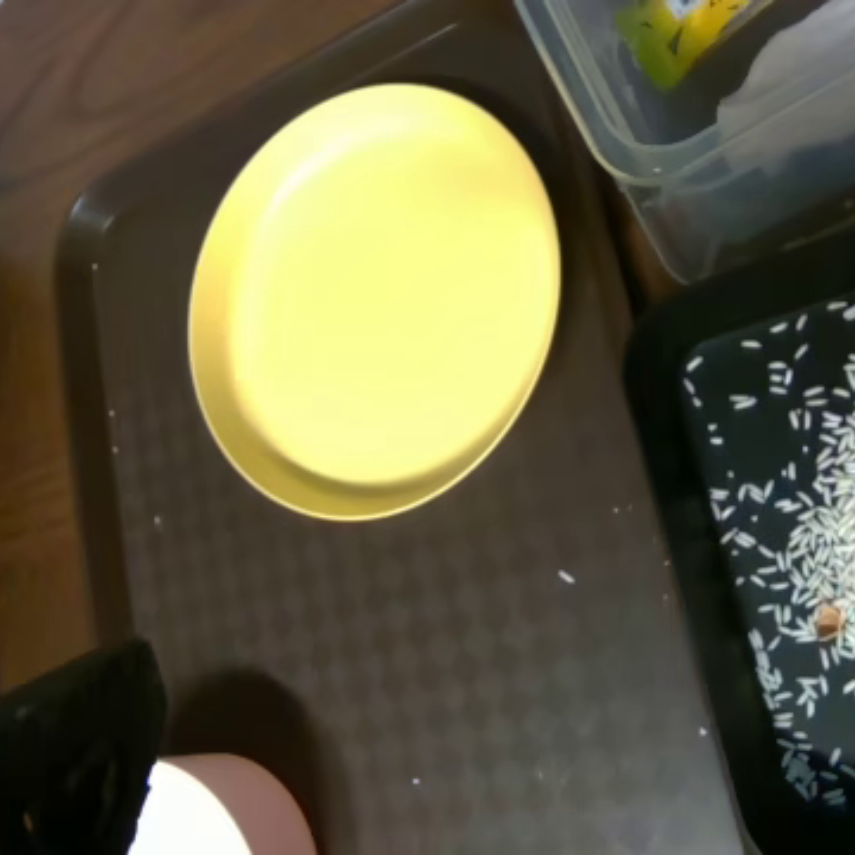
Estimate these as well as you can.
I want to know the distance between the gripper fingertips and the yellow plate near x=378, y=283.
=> 10.5 in.
